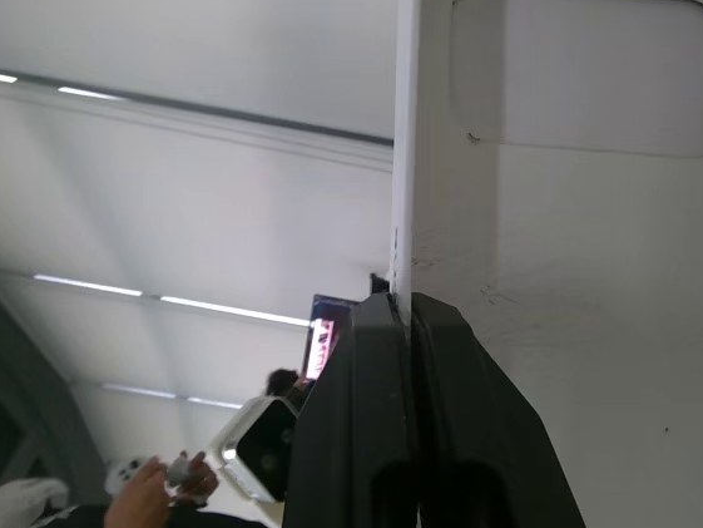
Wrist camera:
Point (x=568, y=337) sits 11.9 centimeters from the camera.
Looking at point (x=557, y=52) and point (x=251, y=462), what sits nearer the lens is point (x=557, y=52).
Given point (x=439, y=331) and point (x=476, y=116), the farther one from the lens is point (x=476, y=116).
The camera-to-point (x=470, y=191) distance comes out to 12.2 centimeters.
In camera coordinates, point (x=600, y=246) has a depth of 12.3 centimeters.
